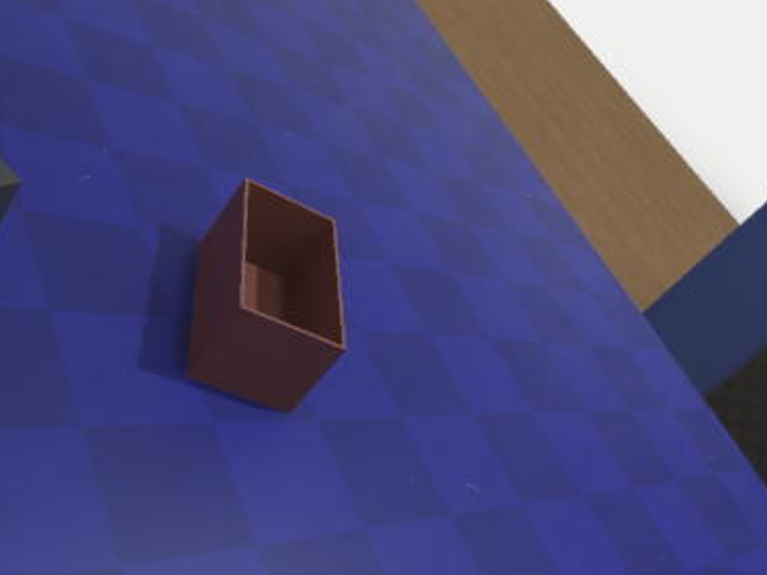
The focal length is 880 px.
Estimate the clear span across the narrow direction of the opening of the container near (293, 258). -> 4.2 cm.
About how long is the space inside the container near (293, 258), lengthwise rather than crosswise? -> 7.8 cm.
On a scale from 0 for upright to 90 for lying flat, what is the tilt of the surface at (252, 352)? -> 0°.
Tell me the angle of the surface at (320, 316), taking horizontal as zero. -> 90°.
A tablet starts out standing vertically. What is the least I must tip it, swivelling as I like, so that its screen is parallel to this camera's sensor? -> 31°.
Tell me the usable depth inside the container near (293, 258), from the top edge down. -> 4.0 cm.
